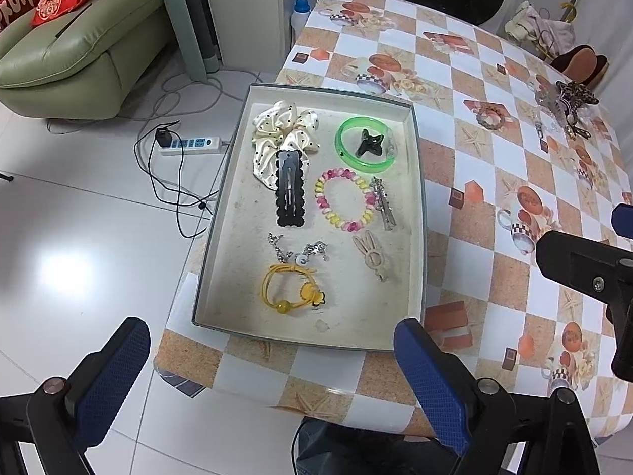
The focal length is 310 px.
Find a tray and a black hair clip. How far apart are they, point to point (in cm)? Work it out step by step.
Tray: at (361, 312), depth ≈ 29.1 cm
Black hair clip: at (288, 178), depth ≈ 32.5 cm
Difference across the image ≈ 15.3 cm
Depth difference = 32.5 − 29.1 = 3.4 cm
Straight-line distance = √(difference across the image² + depth difference²) = √(15.3² + 3.4²) = 15.7 cm
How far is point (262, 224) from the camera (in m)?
0.327
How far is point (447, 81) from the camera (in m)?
0.400
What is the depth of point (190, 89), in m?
1.163
